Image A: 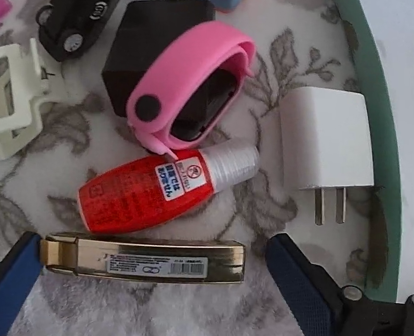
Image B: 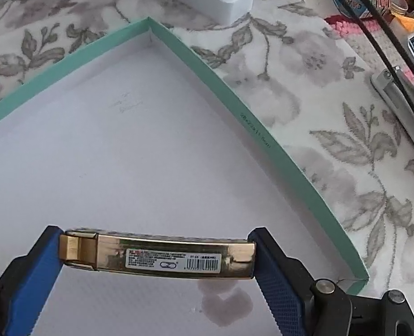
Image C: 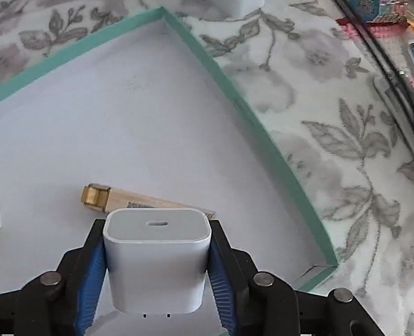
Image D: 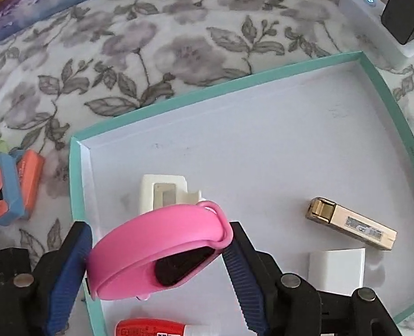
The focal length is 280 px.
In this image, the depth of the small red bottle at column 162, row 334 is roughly 6.8 inches.
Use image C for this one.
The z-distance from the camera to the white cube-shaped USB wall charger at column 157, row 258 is 3.8 inches.
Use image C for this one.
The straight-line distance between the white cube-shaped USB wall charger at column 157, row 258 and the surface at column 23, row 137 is 6.6 inches.
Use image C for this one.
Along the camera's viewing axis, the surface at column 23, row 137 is 7.3 inches out.
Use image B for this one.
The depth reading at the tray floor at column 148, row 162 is 6.8 inches.
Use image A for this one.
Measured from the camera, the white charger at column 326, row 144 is 4.1 inches away.
